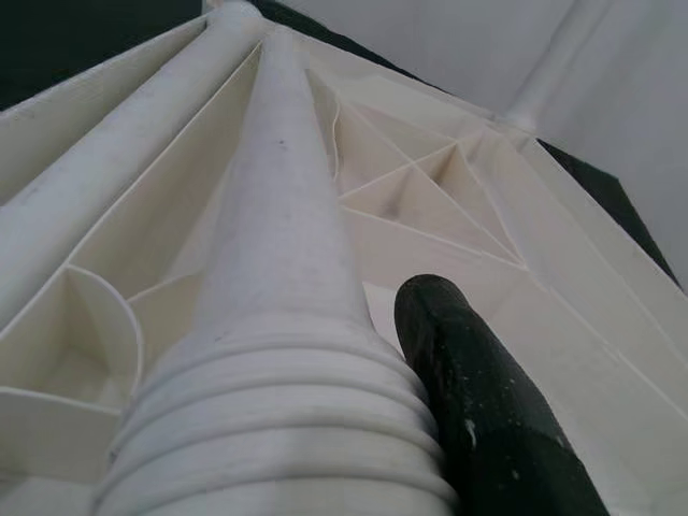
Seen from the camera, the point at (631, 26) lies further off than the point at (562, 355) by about 13 in.
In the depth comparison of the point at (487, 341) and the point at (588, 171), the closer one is the point at (487, 341).
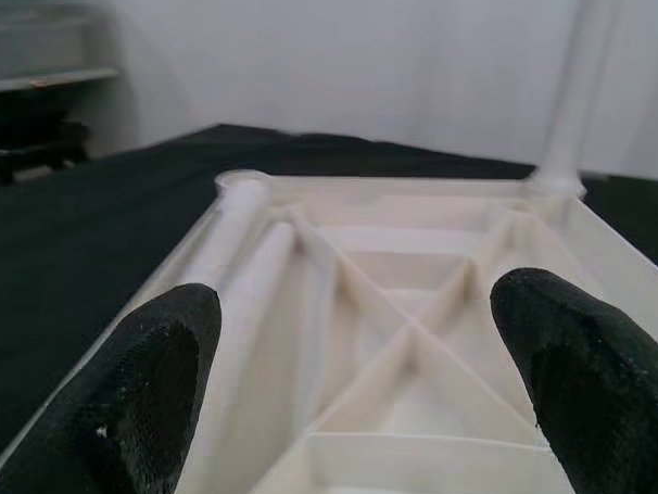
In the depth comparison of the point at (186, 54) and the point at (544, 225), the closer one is the point at (544, 225).
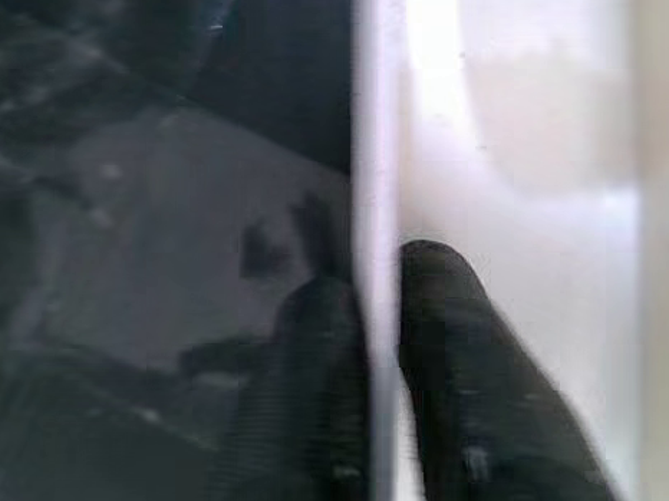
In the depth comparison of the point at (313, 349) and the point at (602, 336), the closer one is the point at (313, 349).
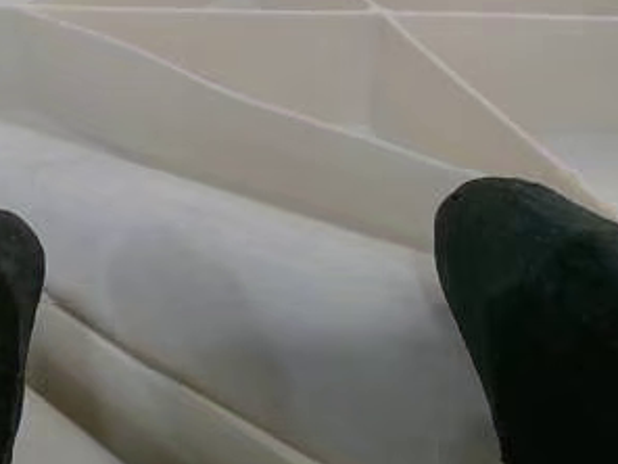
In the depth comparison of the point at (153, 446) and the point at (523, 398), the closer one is the point at (523, 398).
